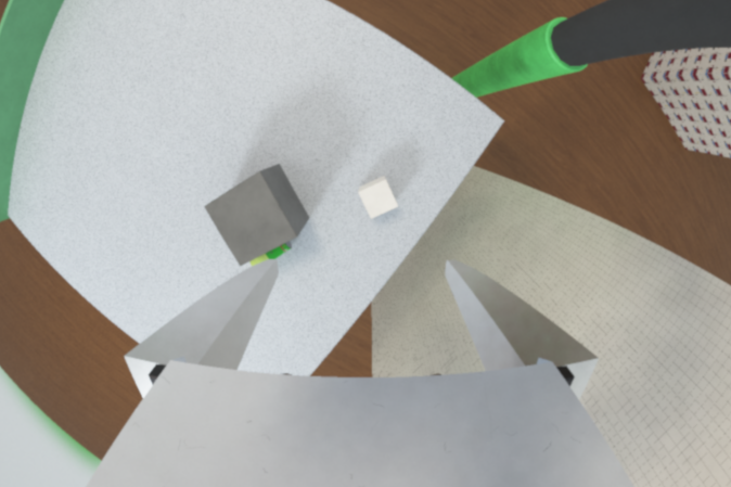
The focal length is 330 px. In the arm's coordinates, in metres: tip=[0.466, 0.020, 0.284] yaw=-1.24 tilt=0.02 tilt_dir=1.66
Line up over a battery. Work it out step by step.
Battery: at (272, 254)
Spot straight below the gripper: (366, 180)
Error right in the picture ≈ -0.139 m
Error up in the picture ≈ -0.108 m
Picture right, in the arm's axes = (cos(yaw), sin(yaw)) = (cos(-1.24), sin(-1.24)) = (0.325, -0.946)
Picture up, in the arm's axes = (-sin(yaw), cos(yaw)) = (0.946, 0.325)
Move = error right · picture right + error up · picture up = -0.139 · (0.325, -0.946) + (-0.108) · (0.946, 0.325) = (-0.147, 0.096) m
Goal = tip + move = (0.466, 0.020) + (-0.147, 0.096) = (0.319, 0.116) m
Length of the move = √((-0.147)² + 0.096²) = 0.176 m
Already lined up (within 0.02 m)? 0.176 ≥ 0.02, so no
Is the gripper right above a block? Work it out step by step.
Block: at (377, 196)
Spot straight below the gripper: (366, 180)
Error right in the picture ≈ 0.017 m
Error up in the picture ≈ -0.016 m
Picture right, in the arm's axes = (cos(yaw), sin(yaw)) = (cos(-1.24), sin(-1.24)) = (0.325, -0.946)
Picture up, in the arm's axes = (-sin(yaw), cos(yaw)) = (0.946, 0.325)
Move = error right · picture right + error up · picture up = 0.017 · (0.325, -0.946) + (-0.016) · (0.946, 0.325) = (-0.010, -0.021) m
Goal = tip + move = (0.466, 0.020) + (-0.010, -0.021) = (0.456, -0.001) m
Length of the move = √((-0.010)² + (-0.021)²) = 0.023 m
Lined up (within 0.02 m)? 0.023 ≥ 0.02, so no
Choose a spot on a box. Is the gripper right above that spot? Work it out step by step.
Box: at (258, 214)
Spot straight below the gripper: (366, 180)
Error right in the picture ≈ -0.131 m
Error up in the picture ≈ -0.028 m
Picture right, in the arm's axes = (cos(yaw), sin(yaw)) = (cos(-1.24), sin(-1.24)) = (0.325, -0.946)
Picture up, in the arm's axes = (-sin(yaw), cos(yaw)) = (0.946, 0.325)
Move = error right · picture right + error up · picture up = -0.131 · (0.325, -0.946) + (-0.028) · (0.946, 0.325) = (-0.069, 0.115) m
Goal = tip + move = (0.466, 0.020) + (-0.069, 0.115) = (0.397, 0.135) m
Length of the move = √((-0.069)² + 0.115²) = 0.134 m
Lined up (within 0.02 m)? 0.134 ≥ 0.02, so no
